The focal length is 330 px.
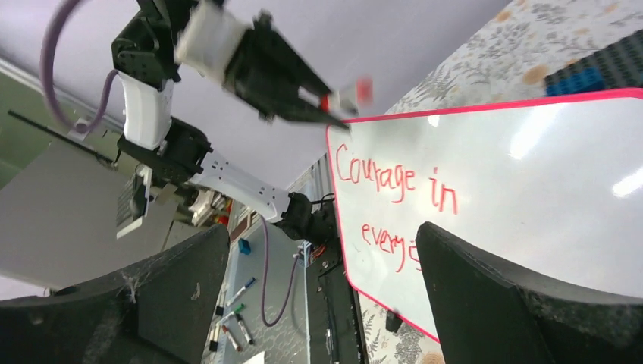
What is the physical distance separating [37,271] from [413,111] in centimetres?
244.3

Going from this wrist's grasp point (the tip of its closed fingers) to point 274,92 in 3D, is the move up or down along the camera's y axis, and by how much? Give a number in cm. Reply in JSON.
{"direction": "up", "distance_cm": 10.7}

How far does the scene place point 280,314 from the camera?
777 mm

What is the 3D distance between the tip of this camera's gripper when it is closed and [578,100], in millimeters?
218

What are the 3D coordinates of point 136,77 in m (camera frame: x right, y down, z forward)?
(-0.226, -0.130, 0.392)

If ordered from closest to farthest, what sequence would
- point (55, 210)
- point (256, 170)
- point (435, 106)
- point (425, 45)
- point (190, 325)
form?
point (190, 325) < point (435, 106) < point (425, 45) < point (256, 170) < point (55, 210)

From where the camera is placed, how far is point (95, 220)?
7.629ft

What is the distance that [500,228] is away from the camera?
1.032ft

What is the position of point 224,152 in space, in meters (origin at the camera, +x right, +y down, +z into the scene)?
(-0.302, -0.100, 0.988)

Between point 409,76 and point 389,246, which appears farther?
point 409,76

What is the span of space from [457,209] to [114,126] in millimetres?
890

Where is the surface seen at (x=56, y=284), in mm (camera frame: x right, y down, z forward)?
(-1679, 619, 2033)

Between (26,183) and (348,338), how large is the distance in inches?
102.38

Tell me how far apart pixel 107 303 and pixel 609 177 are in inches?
11.70

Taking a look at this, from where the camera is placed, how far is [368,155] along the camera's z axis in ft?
1.54

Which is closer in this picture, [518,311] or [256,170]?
[518,311]

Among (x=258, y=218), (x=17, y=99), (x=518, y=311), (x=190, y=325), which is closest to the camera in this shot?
(x=518, y=311)

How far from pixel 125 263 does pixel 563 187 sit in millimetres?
2680

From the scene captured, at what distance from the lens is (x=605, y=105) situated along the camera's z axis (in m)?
0.22

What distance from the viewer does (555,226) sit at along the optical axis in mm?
270

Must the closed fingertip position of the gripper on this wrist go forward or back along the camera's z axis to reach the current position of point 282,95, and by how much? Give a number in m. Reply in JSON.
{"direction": "forward", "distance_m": 0.170}

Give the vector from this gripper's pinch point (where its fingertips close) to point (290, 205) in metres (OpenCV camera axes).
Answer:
(-0.073, 0.023, 0.555)

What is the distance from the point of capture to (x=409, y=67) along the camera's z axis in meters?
0.85

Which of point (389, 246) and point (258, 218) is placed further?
point (258, 218)

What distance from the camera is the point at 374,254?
51.5cm

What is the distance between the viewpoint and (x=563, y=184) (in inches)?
10.11

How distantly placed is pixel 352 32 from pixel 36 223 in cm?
242.5
